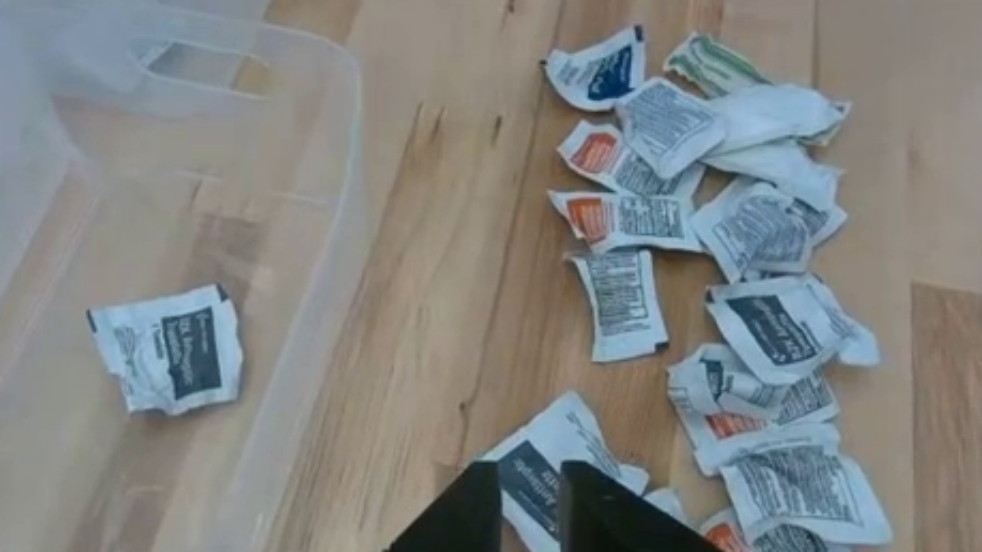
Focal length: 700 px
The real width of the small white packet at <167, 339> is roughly 4.9 cm.
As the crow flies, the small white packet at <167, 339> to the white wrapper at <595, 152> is 19.3 cm.
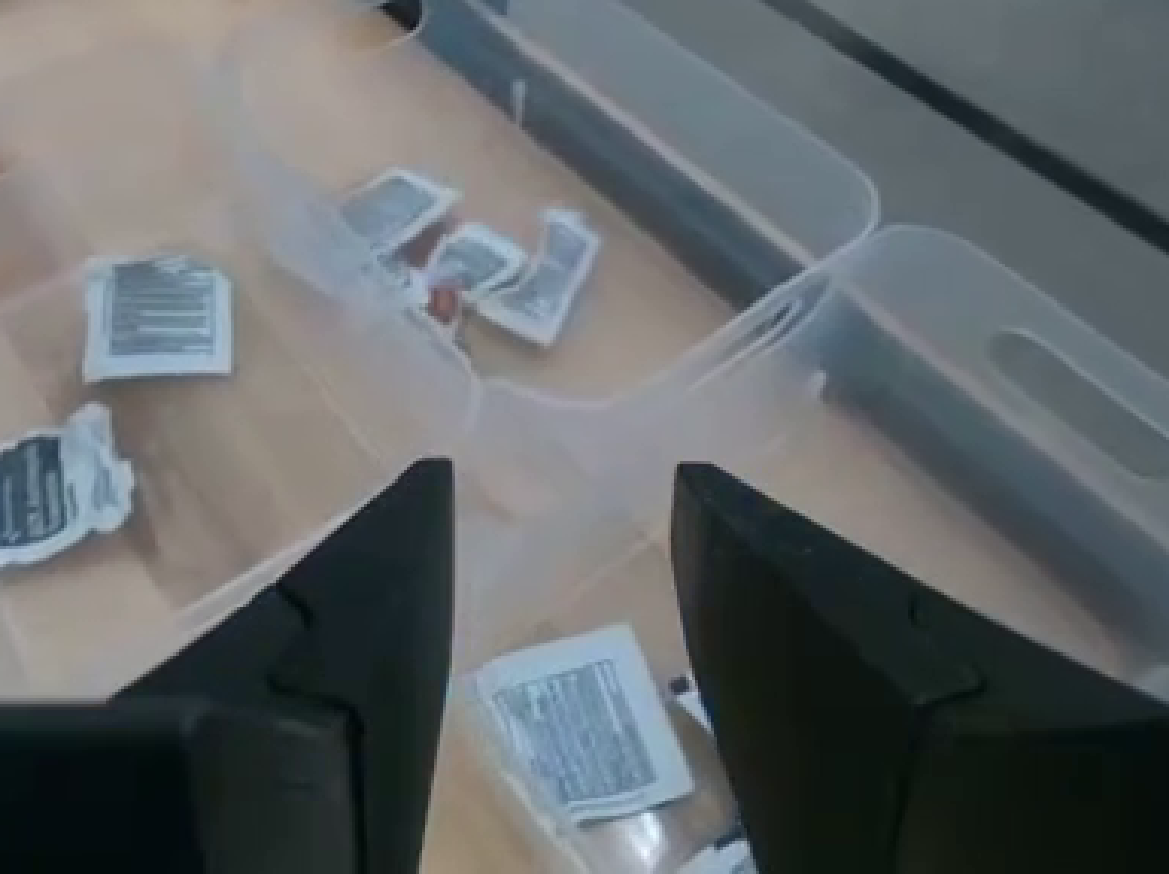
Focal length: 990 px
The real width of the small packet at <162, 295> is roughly 4.8 cm.
